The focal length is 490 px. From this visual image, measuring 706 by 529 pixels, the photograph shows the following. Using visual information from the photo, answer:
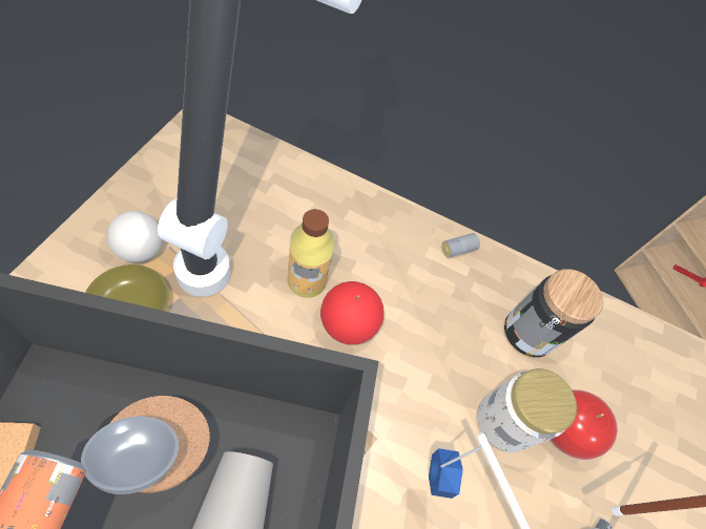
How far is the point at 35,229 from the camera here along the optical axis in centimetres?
165.1

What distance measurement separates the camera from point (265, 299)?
65.0 centimetres

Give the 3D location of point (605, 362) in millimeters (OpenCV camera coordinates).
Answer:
(350, 136, 679)

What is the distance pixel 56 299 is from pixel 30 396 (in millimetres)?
186

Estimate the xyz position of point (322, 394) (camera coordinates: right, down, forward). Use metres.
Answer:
(-0.033, 0.141, 0.528)

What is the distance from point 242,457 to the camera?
1.596 ft

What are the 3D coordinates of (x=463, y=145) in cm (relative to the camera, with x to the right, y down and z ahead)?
(49.2, -52.9, 216.9)

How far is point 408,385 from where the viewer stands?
0.620 m

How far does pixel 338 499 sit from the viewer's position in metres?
0.400

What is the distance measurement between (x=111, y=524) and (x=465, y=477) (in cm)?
38.8

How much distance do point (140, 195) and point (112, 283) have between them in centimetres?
15.0

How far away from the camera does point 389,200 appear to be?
2.517 ft

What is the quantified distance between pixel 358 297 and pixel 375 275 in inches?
4.73

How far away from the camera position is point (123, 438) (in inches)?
18.61

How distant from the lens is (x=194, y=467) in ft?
1.568

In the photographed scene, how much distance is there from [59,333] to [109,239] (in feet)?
0.448

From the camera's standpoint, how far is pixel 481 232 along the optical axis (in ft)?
6.348

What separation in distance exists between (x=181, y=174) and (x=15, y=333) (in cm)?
26.2
